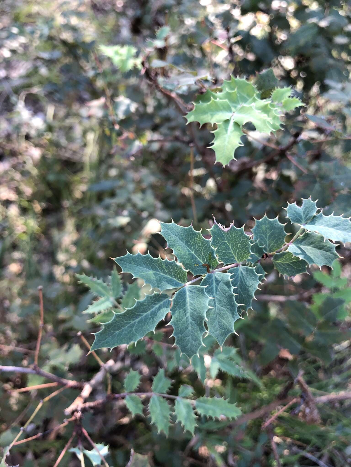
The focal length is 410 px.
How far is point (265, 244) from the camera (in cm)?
21.3
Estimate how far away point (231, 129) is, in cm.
21.6
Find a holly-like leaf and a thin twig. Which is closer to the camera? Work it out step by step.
Holly-like leaf: pixel (133, 322), depth ≈ 18.9 cm
Thin twig: pixel (40, 325), depth ≈ 26.7 cm
Depths: 18.9 < 26.7
Closer: holly-like leaf
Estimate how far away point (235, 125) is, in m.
0.22
